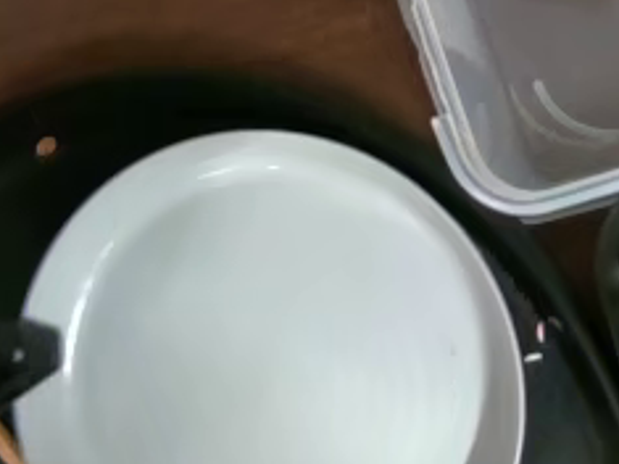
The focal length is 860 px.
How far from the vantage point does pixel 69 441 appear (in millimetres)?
346

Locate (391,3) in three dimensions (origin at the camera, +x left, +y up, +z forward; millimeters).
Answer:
(-30, 82, 311)

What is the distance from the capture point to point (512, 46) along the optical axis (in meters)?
0.292

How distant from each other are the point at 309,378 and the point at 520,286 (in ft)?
0.283

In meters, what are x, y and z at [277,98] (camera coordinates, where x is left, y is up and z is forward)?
(0.010, 0.047, 0.310)

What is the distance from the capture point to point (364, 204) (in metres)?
0.310

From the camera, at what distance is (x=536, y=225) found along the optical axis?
0.292 metres

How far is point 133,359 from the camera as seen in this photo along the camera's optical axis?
34.5 centimetres

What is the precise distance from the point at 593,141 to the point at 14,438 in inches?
10.13

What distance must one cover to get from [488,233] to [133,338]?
0.146 metres

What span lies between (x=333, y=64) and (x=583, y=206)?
0.105 m

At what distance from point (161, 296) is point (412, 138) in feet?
0.381

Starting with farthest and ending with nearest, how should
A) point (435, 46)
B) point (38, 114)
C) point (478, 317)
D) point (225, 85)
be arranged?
point (38, 114) > point (225, 85) > point (478, 317) > point (435, 46)

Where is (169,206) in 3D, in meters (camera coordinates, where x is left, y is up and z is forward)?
(0.051, 0.009, 0.337)

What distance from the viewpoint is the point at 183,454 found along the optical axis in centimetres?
33.8

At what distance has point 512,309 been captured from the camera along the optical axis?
292mm

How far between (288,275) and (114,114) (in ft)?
0.295

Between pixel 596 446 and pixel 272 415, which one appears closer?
pixel 596 446

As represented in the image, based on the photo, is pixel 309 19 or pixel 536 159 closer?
pixel 536 159

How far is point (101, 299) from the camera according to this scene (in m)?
0.348

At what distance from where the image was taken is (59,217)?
0.355 meters

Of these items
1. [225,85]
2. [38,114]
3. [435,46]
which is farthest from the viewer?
[38,114]

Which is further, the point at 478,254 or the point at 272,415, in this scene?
the point at 272,415
